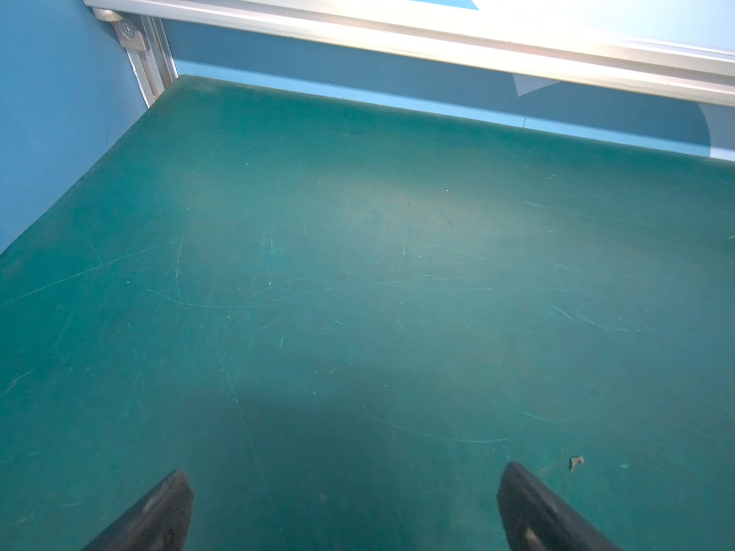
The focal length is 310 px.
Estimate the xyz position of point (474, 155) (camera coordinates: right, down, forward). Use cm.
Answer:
(10.5, -11.0, 31.8)

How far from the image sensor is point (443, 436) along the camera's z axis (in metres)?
0.164

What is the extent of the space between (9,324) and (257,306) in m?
0.141

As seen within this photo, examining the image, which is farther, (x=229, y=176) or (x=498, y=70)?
(x=498, y=70)

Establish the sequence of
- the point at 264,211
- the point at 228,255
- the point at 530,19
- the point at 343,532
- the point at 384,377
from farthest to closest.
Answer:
the point at 530,19 > the point at 264,211 > the point at 228,255 > the point at 384,377 > the point at 343,532

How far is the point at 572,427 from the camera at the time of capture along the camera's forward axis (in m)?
0.177

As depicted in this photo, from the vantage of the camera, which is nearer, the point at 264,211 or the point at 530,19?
the point at 264,211

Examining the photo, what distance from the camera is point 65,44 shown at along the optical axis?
0.240m

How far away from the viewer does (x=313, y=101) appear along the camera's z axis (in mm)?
341

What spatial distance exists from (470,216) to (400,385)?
0.501 feet

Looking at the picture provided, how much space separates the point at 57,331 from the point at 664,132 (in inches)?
22.62

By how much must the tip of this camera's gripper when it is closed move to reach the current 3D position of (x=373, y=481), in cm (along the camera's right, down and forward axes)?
(1.1, 4.1, 5.5)

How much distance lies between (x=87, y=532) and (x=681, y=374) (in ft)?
1.081

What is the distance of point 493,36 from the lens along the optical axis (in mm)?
290

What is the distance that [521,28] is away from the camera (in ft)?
0.942

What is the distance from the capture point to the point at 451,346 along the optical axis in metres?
0.194

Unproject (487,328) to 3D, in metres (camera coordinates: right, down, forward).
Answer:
(0.076, 0.032, 0.205)

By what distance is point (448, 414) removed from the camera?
6.74 inches

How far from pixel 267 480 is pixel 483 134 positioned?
35.0cm

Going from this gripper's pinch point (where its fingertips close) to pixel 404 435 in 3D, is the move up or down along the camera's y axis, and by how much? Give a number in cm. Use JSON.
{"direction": "down", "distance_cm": 2.5}

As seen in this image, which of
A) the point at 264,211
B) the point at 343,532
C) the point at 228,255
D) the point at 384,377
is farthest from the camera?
the point at 264,211

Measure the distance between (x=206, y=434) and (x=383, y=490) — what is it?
9.1 centimetres

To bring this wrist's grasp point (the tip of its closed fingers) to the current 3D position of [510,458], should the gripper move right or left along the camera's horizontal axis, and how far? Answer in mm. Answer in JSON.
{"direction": "right", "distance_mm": 81}

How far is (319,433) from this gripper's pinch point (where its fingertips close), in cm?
7.0

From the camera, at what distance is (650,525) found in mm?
156

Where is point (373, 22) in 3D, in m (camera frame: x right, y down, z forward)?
(0.004, -0.208, 0.277)

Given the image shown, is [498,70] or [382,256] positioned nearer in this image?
[382,256]
